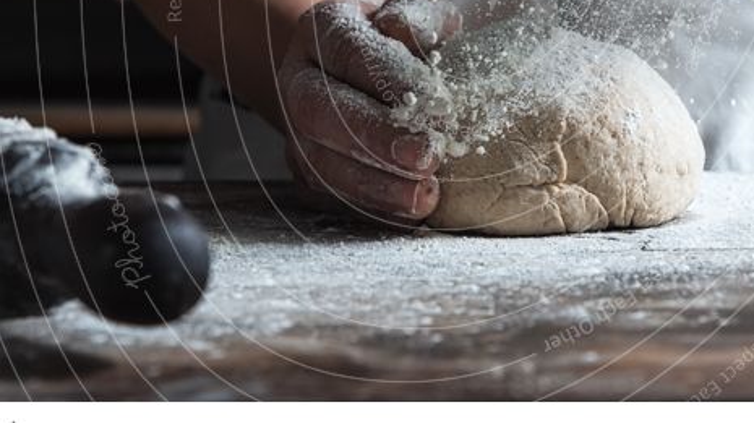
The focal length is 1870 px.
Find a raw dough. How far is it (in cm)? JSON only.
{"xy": [566, 140], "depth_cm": 111.4}
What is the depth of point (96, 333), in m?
0.975
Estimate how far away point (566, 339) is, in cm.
97.3
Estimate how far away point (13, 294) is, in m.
0.978
